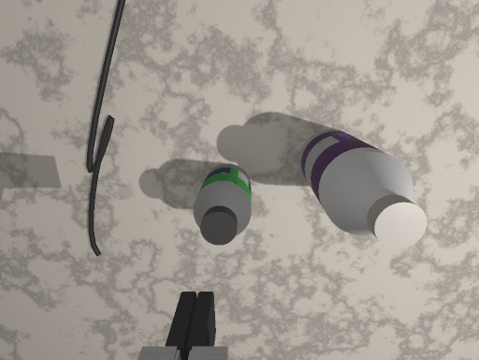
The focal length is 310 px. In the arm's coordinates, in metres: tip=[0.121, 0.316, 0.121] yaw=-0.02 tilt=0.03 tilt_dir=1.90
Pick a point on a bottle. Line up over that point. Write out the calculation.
Bottle: pixel (224, 203)
Spot straight below the gripper: (219, 221)
Offset right in the picture ≈ 0.003 m
Offset up in the picture ≈ 0.008 m
Picture right, in the arm's axes = (cos(yaw), sin(yaw)) = (cos(-0.02), sin(-0.02)) = (1.000, -0.020)
Picture up, in the arm's axes = (-sin(yaw), cos(yaw)) = (0.020, 1.000)
Move = offset right × picture right + offset up × picture up = 0.003 × (1.000, -0.020) + 0.008 × (0.020, 1.000) = (0.003, 0.008) m
Target = tip + move = (0.121, 0.316) + (0.003, 0.008) = (0.124, 0.324) m
Distance to move = √(0.003² + 0.008²) = 0.009 m
Lined up before the move (within 0.02 m)? 0.009 < 0.02, so yes
